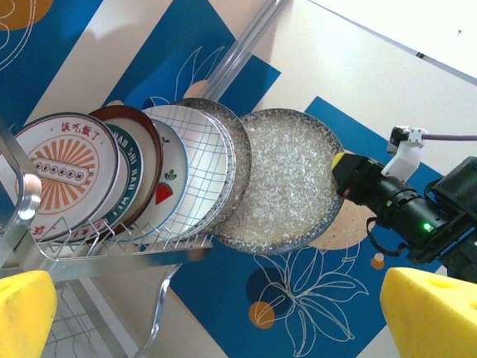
Q: In a top-bottom mirrored copy of this photo, which side shows the red sunburst plate located at (54, 174), right or left?
A: left
Q: Between the red sunburst plate located at (54, 174) and the image centre, which has the smaller pixel x-coordinate, the centre or the object?
A: the object
